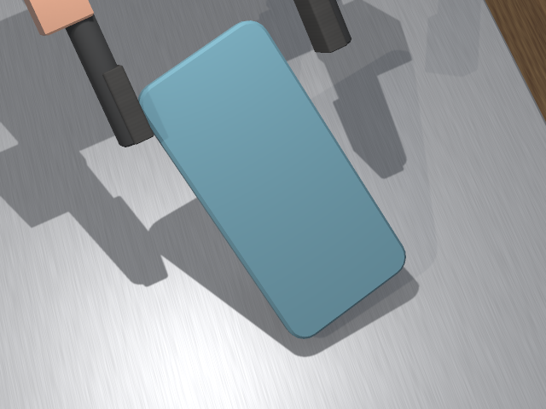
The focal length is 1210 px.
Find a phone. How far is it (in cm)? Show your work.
Location: (273, 178)
Edge pixels: (191, 55), (359, 301)
Size in the image = √((359 - 191)² + (301 - 55)²) = 298 px
Actual size ≈ 15.0 cm
Depth = focal length · actual size / size in the image = 1210 · 15.0 / 298 = 60.9 cm
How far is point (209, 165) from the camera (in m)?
0.58
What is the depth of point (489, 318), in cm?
62.2
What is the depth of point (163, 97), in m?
0.56
